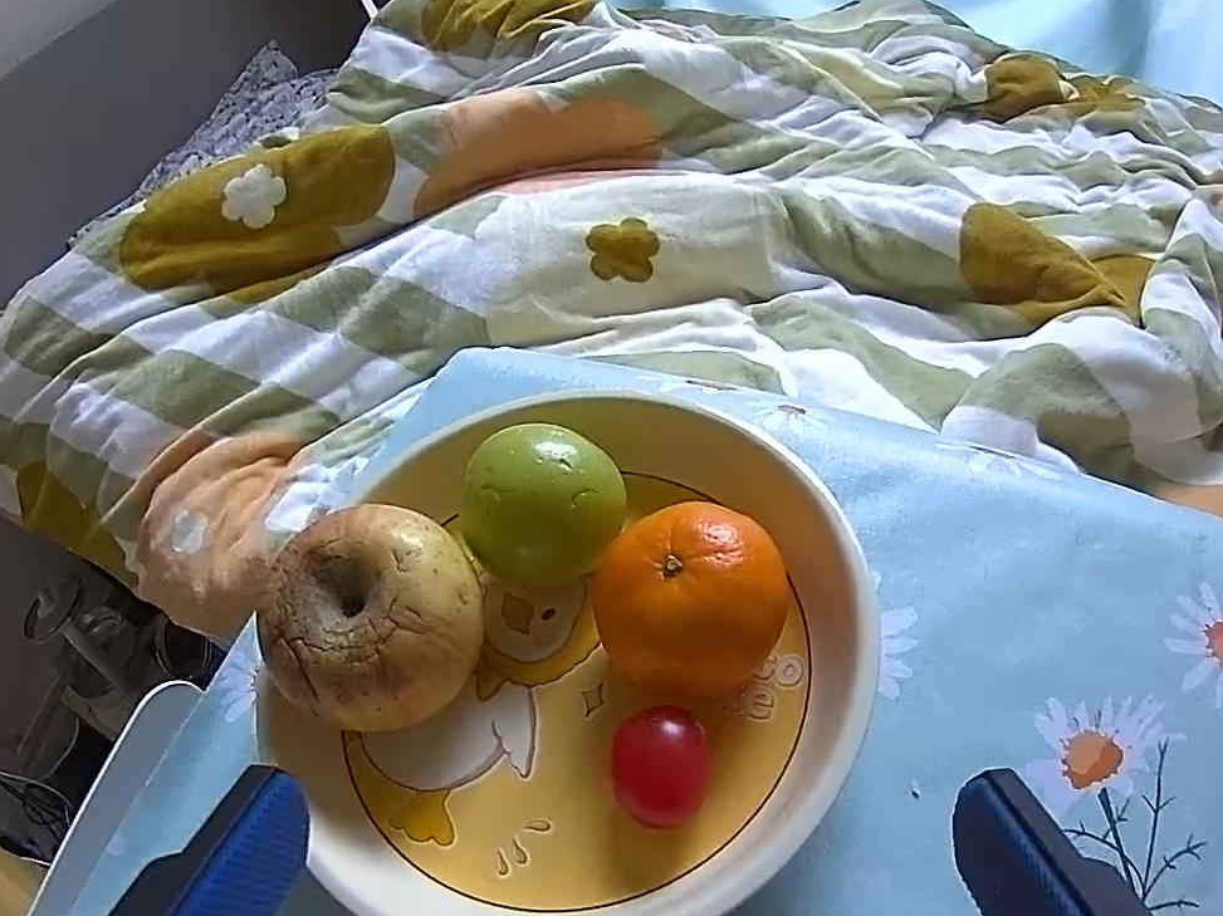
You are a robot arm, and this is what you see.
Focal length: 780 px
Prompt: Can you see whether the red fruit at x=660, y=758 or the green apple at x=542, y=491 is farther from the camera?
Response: The green apple, it's more distant.

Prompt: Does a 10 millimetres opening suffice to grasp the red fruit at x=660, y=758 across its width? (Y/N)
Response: N.

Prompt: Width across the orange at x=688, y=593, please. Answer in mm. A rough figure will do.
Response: 55 millimetres or so.

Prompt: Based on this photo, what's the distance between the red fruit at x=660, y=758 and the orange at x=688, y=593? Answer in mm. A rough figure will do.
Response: I get 46 millimetres.

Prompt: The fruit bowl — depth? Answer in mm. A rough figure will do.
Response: It's roughly 228 millimetres from the lens.

